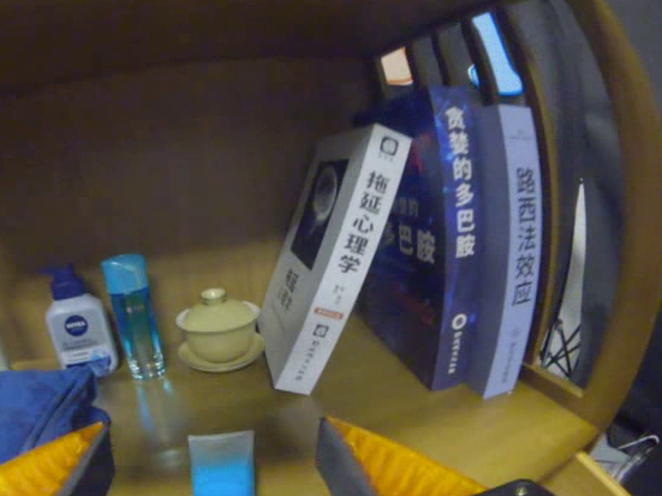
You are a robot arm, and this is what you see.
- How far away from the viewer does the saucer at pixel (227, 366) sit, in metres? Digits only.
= 0.345
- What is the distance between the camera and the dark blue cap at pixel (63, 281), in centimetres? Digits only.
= 30.3
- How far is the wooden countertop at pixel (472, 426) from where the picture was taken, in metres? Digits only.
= 0.259
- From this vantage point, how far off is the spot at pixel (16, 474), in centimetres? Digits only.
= 6.8
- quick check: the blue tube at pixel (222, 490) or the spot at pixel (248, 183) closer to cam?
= blue tube at pixel (222, 490)
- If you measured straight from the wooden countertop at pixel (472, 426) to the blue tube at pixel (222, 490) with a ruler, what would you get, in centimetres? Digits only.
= 19.0
